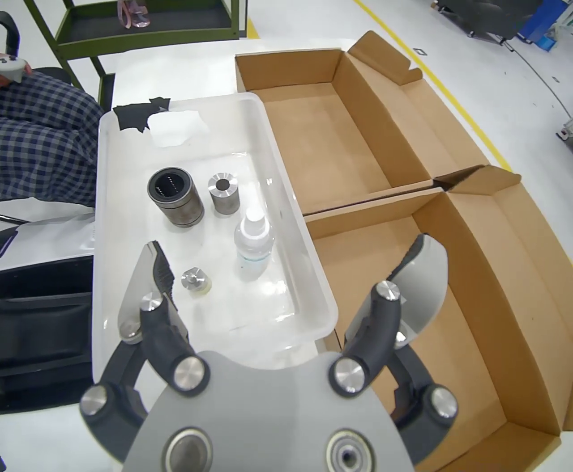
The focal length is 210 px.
Would sliding the dropper bottle at [254, 242] a little rightward in the image bring it nearer to the green cart?
Answer:
no
If you stood behind the lens, would the plain steel cylinder at [223, 192] be on your right compared to the green cart?
Answer:
yes
Reading the image line by line, starting at the top like a page of text, which of the plain steel cylinder at [223, 192] or the green cart comes later?
Answer:
the plain steel cylinder
